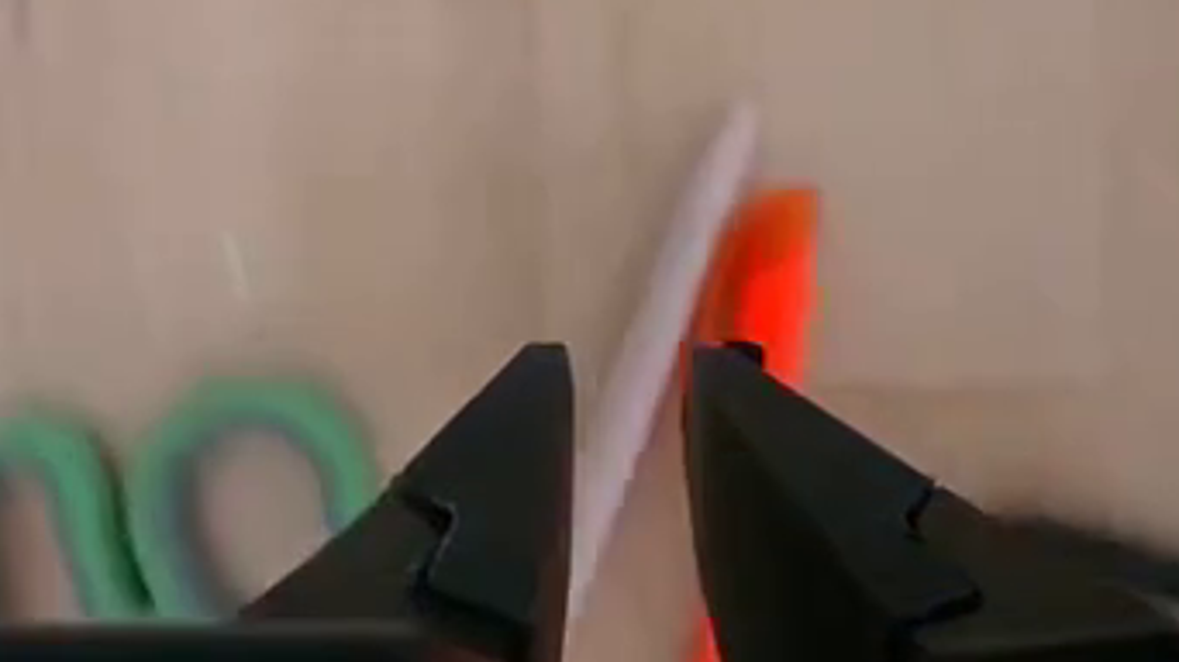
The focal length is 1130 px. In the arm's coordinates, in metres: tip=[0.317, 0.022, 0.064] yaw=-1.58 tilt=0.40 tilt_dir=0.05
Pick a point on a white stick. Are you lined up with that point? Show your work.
White stick: at (636, 380)
Going straight down, the gripper lands at: (607, 332)
Error right in the picture ~ 0.004 m
Error up in the picture ~ -0.008 m
Picture right, in the arm's axes = (cos(yaw), sin(yaw)) = (cos(-1.58), sin(-1.58)) = (-0.009, -1.000)
Picture up, in the arm's axes = (-sin(yaw), cos(yaw)) = (1.000, -0.009)
Move = error right * picture right + error up * picture up = 0.004 * (-0.009, -1.000) + (-0.008) * (1.000, -0.009) = (-0.008, -0.004) m
Target = tip + move = (0.317, 0.022) + (-0.008, -0.004) = (0.309, 0.018) m
Distance to move = sqrt((-0.008)**2 + (-0.004)**2) = 0.009 m
Lined up (within 0.02 m)? 0.009 < 0.02, so yes
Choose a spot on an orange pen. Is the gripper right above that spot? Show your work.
Orange pen: at (760, 294)
Going straight down, the gripper lands at: (607, 332)
Error right in the picture ~ 0.024 m
Error up in the picture ~ 0.006 m
Picture right, in the arm's axes = (cos(yaw), sin(yaw)) = (cos(-1.58), sin(-1.58)) = (-0.009, -1.000)
Picture up, in the arm's axes = (-sin(yaw), cos(yaw)) = (1.000, -0.009)
Move = error right * picture right + error up * picture up = 0.024 * (-0.009, -1.000) + 0.006 * (1.000, -0.009) = (0.006, -0.024) m
Target = tip + move = (0.317, 0.022) + (0.006, -0.024) = (0.323, -0.002) m
Distance to move = sqrt(0.006**2 + (-0.024)**2) = 0.025 m
Lined up (within 0.02 m)? 0.025 >= 0.02, so no
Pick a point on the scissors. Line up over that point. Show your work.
Scissors: at (146, 570)
Going straight down, the gripper lands at: (607, 332)
Error right in the picture ~ -0.075 m
Error up in the picture ~ -0.039 m
Picture right, in the arm's axes = (cos(yaw), sin(yaw)) = (cos(-1.58), sin(-1.58)) = (-0.009, -1.000)
Picture up, in the arm's axes = (-sin(yaw), cos(yaw)) = (1.000, -0.009)
Move = error right * picture right + error up * picture up = -0.075 * (-0.009, -1.000) + (-0.039) * (1.000, -0.009) = (-0.038, 0.075) m
Target = tip + move = (0.317, 0.022) + (-0.038, 0.075) = (0.279, 0.097) m
Distance to move = sqrt((-0.038)**2 + 0.075**2) = 0.084 m
Lined up to begin with (within 0.02 m)? 0.084 >= 0.02, so no
